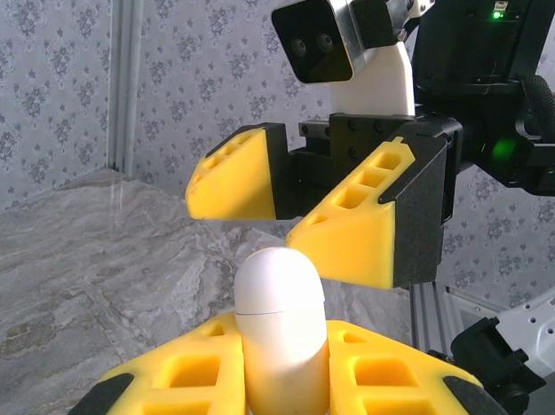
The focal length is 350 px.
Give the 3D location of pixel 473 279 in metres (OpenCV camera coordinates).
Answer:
(0.409, 0.151, 0.713)

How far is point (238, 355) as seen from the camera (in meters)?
0.07

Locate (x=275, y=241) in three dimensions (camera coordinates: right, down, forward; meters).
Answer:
(-0.003, 0.070, 0.714)

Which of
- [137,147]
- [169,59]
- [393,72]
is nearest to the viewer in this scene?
[393,72]

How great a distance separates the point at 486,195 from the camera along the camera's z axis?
2.111ft

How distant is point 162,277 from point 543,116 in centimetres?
51.1

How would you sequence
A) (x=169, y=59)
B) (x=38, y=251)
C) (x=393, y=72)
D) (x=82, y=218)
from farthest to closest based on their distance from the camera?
(x=169, y=59), (x=82, y=218), (x=38, y=251), (x=393, y=72)

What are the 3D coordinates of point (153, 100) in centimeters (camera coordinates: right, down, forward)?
(-27.3, -23.5, 76.8)

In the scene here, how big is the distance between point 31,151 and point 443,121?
698mm

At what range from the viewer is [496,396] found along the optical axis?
376 millimetres

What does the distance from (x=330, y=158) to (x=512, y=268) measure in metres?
0.67

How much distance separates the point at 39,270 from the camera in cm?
49.7

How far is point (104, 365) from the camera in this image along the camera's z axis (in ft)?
1.32

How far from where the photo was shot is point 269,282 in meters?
0.08

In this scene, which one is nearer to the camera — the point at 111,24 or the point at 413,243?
the point at 413,243

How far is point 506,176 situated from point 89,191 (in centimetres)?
70.4

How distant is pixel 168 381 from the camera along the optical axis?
0.07 m

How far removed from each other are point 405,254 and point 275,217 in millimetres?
107

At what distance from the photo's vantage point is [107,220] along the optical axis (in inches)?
24.84

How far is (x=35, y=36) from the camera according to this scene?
55.5 centimetres

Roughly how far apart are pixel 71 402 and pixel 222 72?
0.59 meters

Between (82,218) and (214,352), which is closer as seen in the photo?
(214,352)

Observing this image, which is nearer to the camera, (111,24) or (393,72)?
(393,72)
